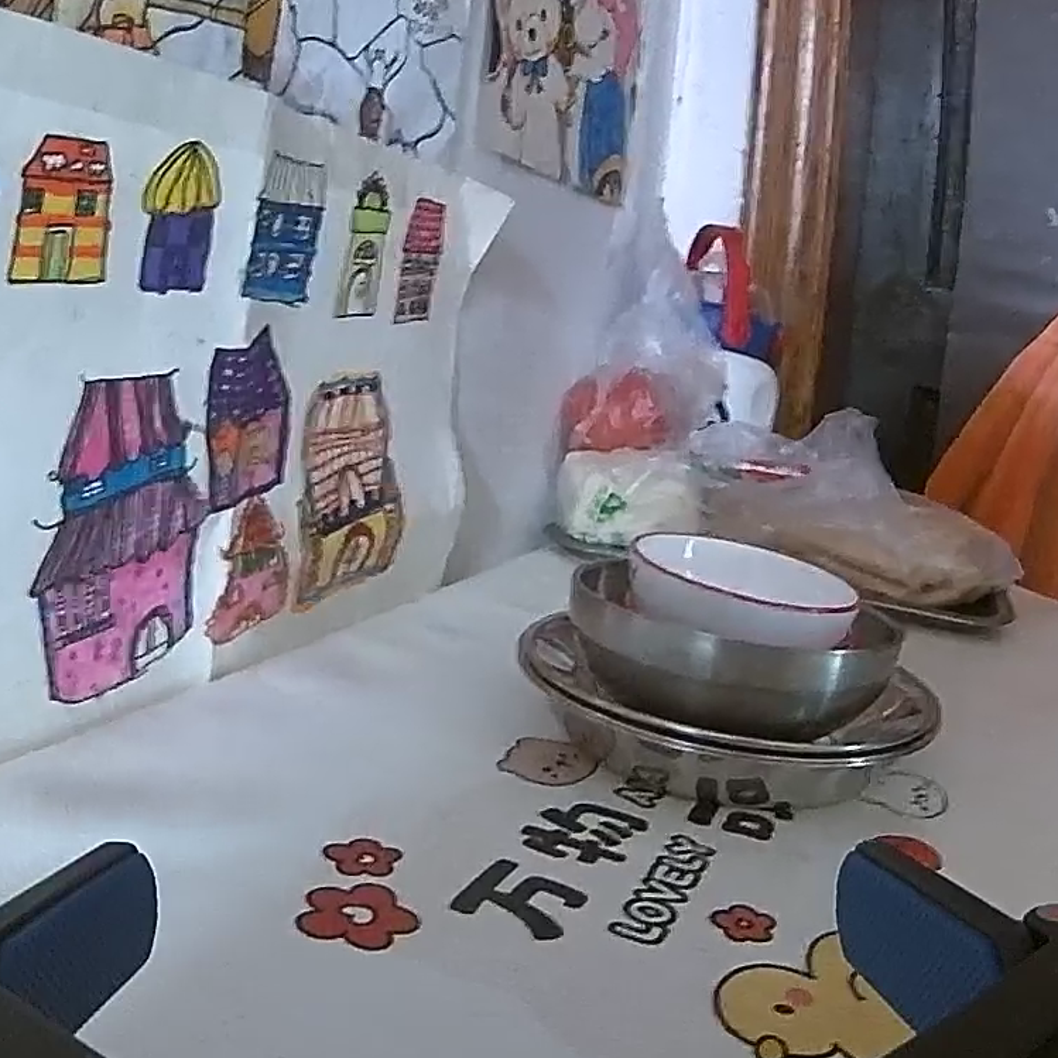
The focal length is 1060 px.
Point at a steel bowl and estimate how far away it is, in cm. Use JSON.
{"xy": [763, 692], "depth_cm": 35.5}
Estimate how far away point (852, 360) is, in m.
1.017
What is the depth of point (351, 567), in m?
0.494
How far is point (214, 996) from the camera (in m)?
0.233
